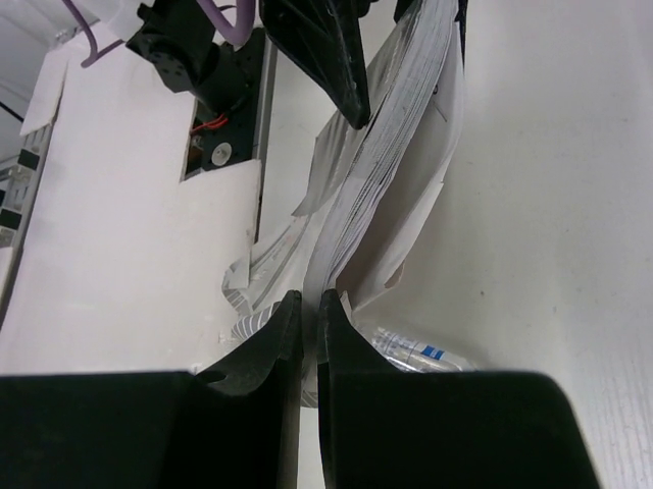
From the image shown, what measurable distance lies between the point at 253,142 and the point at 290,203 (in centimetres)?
9.9

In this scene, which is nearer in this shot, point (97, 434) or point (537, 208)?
point (97, 434)

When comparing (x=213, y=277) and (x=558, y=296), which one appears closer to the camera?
(x=558, y=296)

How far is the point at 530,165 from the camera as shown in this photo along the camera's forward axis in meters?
0.31

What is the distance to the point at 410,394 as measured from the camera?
0.03m

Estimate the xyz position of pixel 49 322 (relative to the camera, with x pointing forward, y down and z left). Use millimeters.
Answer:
(555, 105, 388)

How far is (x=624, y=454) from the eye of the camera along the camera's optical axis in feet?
0.78

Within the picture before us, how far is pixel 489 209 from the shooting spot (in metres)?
0.32

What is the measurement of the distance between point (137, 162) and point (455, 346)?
19.38 inches

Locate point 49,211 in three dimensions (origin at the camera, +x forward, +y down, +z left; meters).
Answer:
(0.646, -0.058, 0.452)

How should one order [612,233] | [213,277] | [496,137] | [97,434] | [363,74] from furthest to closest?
[213,277], [496,137], [612,233], [363,74], [97,434]

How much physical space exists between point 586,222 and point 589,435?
0.14 meters

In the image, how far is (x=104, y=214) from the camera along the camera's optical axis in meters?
0.57

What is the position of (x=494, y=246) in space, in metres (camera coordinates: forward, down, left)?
(0.307, -0.001, -0.127)

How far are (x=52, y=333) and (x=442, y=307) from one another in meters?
0.52

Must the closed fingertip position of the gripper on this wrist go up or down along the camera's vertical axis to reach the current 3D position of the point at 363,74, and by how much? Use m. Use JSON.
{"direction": "up", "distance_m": 0.090}

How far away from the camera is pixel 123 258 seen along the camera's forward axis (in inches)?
20.30

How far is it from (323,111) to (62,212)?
0.46m

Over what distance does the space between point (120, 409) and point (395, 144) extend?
5.21 inches

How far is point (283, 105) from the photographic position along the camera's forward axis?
46.2 cm

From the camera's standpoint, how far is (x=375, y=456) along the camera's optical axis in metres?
0.03

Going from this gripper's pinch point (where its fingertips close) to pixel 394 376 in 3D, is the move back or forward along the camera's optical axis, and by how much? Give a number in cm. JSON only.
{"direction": "back", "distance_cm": 11.6}

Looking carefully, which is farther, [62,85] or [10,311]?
[62,85]

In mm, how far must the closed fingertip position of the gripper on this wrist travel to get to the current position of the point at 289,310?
28

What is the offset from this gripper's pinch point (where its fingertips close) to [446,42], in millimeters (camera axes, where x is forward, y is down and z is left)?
(8, -100, -52)

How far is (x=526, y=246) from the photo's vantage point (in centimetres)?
29.6

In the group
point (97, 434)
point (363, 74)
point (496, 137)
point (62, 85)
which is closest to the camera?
point (97, 434)
